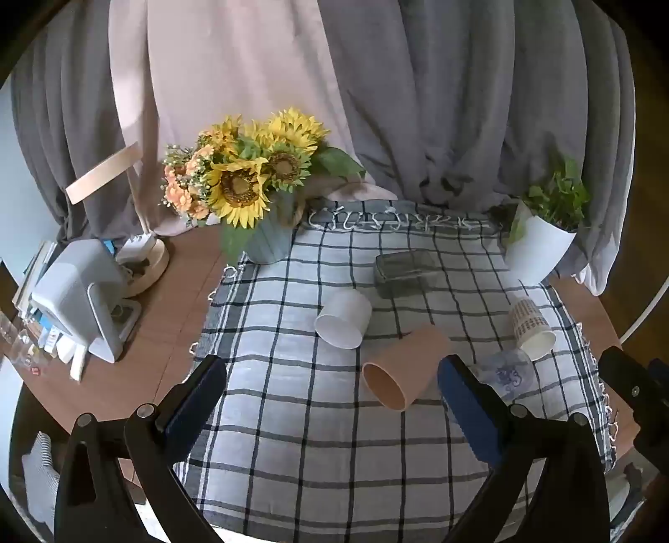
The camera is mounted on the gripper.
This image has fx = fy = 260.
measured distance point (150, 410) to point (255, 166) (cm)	28.4
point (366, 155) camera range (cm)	54.4
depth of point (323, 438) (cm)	27.3
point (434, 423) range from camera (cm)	27.6
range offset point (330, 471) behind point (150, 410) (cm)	18.2
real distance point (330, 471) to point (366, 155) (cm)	60.6
